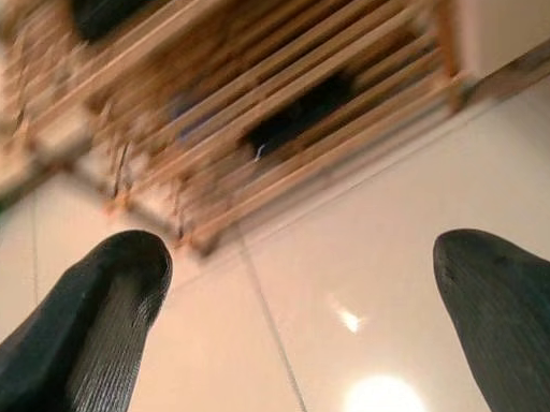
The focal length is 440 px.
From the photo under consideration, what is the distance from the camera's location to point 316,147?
85.5 cm

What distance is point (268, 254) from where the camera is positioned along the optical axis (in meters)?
0.85

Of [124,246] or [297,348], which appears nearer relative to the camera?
[124,246]

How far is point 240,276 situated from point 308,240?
15.4 cm

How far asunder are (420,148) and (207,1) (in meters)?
0.49

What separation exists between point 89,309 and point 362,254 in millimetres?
730

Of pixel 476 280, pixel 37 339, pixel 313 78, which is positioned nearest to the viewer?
pixel 37 339

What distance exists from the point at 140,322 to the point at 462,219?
733mm

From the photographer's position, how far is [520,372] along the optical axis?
7.2 centimetres

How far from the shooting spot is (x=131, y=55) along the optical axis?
19.02 inches

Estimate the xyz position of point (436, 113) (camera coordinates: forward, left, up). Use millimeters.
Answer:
(815, -299, 172)

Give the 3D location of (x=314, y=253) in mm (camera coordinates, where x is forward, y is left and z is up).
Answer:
(808, -72, -88)

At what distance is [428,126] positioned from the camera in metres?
0.81

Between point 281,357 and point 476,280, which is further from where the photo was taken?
point 281,357

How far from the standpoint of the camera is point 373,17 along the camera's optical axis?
0.64 meters

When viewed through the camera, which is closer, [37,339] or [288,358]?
[37,339]

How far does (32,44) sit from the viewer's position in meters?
0.58

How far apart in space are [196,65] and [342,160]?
32.6 cm

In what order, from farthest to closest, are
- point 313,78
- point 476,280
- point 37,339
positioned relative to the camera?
point 313,78 > point 476,280 > point 37,339

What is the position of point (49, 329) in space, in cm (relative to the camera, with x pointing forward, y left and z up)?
(6.1, 3.2, -1.8)

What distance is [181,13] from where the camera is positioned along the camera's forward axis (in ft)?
1.52

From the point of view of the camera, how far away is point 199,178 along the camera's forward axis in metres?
0.90

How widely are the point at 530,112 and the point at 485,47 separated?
161 millimetres
